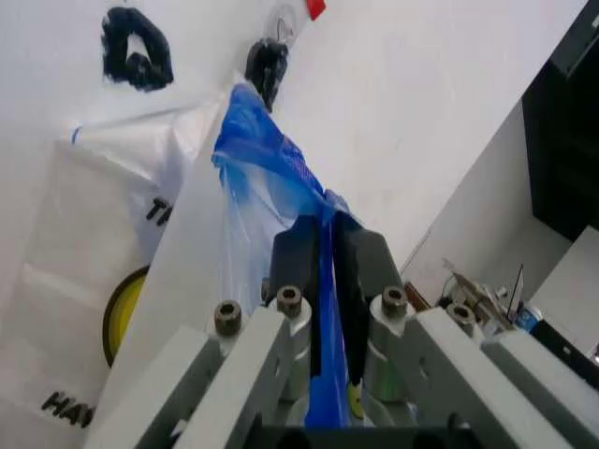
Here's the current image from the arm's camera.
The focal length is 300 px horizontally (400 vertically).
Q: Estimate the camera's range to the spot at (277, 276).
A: 9.5 cm
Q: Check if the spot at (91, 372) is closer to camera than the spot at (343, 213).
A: no
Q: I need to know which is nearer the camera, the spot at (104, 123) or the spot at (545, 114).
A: the spot at (104, 123)
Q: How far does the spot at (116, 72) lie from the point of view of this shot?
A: 26.9 cm
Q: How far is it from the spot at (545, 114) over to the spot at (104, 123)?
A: 517.2 cm
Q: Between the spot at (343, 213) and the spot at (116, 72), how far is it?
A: 25.4 cm
